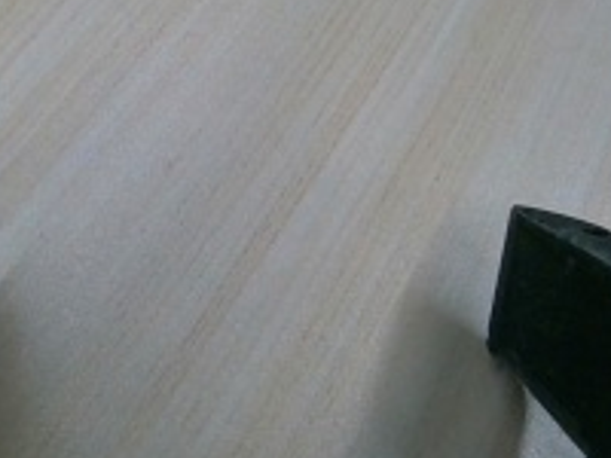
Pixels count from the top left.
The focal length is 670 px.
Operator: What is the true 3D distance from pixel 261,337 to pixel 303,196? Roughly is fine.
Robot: 27 mm
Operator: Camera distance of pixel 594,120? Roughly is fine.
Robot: 137 mm
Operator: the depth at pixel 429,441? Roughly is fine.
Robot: 105 mm
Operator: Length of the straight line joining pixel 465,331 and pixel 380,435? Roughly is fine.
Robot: 23 mm
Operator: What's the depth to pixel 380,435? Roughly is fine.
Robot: 104 mm
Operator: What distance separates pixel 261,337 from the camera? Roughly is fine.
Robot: 106 mm
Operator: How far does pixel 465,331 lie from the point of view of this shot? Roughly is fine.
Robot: 114 mm
